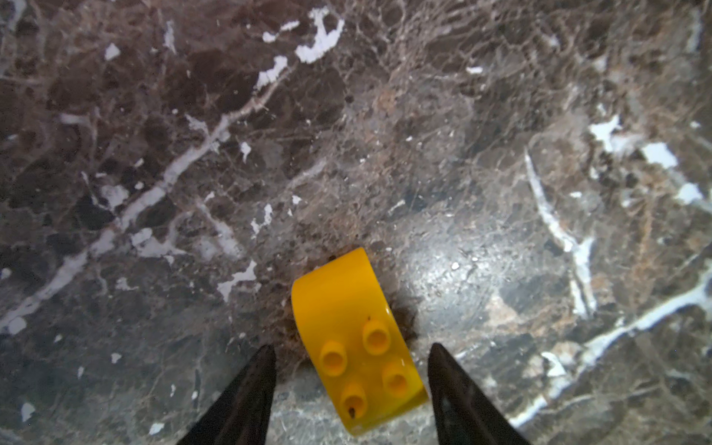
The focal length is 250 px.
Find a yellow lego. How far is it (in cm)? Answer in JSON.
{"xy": [352, 339], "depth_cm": 8.6}
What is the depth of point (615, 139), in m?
0.101
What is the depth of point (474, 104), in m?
0.099
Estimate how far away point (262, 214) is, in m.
0.101
